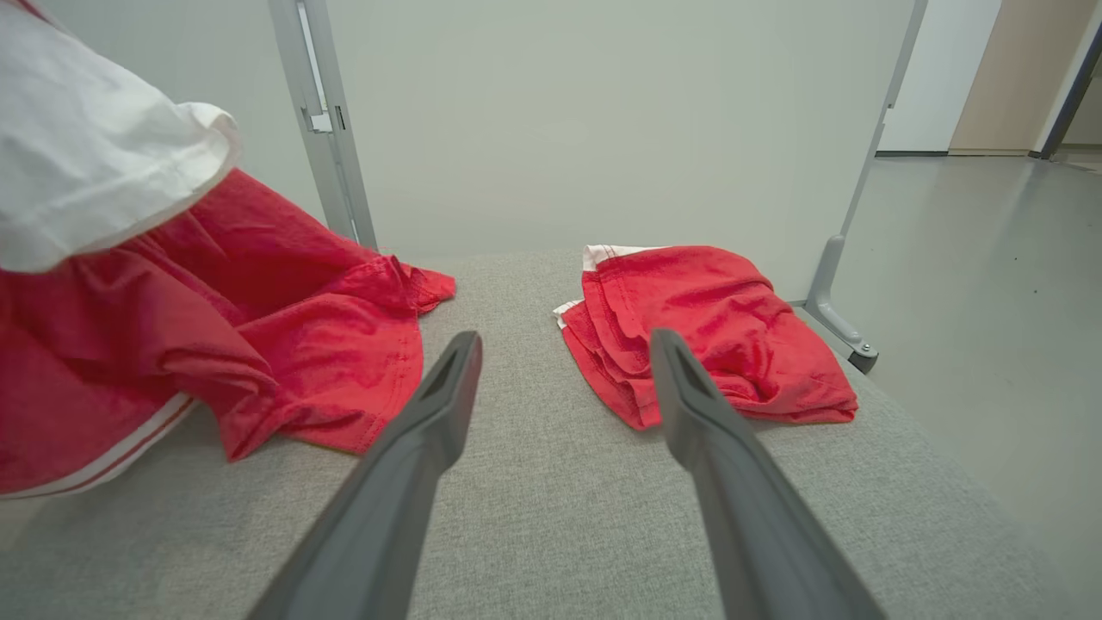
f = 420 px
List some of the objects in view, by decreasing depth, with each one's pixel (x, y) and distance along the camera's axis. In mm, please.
- white partition panel: [950, 43], 2660 mm
- white partition panel: [742, 127], 758 mm
- folded red garment: [766, 362], 269 mm

